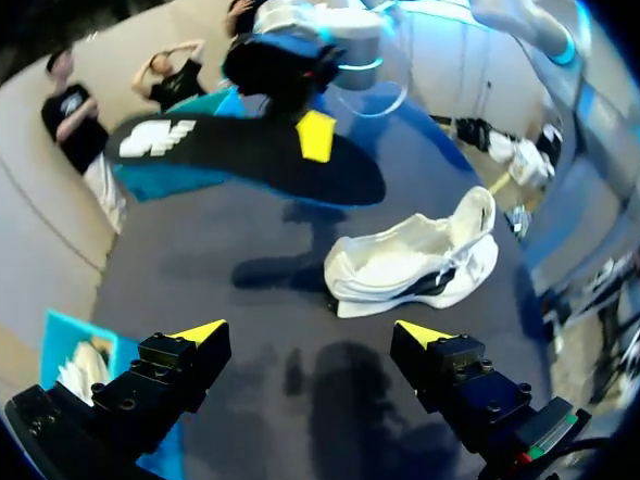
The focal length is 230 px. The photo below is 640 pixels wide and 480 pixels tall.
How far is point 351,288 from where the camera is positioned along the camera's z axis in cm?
25.9

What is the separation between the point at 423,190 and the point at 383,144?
0.609 ft

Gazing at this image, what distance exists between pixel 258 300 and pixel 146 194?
1.580 ft

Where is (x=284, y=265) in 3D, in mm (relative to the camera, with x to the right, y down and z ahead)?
(-59, 42, 375)

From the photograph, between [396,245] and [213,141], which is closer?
[213,141]

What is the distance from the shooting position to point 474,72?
1.414 metres

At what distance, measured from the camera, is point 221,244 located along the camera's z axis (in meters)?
0.410

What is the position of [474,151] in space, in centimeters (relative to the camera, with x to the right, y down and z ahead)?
(153.5, -86.7, 177.7)

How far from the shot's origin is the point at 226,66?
0.547ft

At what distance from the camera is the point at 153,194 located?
51.3cm

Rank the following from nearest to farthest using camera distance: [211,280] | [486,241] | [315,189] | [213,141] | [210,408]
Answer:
[213,141]
[315,189]
[210,408]
[486,241]
[211,280]

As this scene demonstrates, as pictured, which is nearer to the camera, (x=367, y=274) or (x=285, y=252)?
(x=367, y=274)

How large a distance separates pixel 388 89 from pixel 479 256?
2.857ft

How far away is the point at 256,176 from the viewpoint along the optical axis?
5.50 inches

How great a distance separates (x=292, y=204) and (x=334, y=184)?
0.286 m

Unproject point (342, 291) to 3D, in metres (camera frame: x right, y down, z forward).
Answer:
(0.028, 0.062, 0.270)

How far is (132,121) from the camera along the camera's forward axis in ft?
0.386

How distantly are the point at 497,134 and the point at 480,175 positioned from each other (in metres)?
0.646

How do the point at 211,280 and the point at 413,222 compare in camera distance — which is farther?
the point at 211,280

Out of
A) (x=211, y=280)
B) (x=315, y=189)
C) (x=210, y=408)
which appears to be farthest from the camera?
(x=211, y=280)

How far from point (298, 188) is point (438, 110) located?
255.4 centimetres

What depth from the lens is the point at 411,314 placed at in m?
0.309

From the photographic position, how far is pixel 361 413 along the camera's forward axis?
0.776 feet
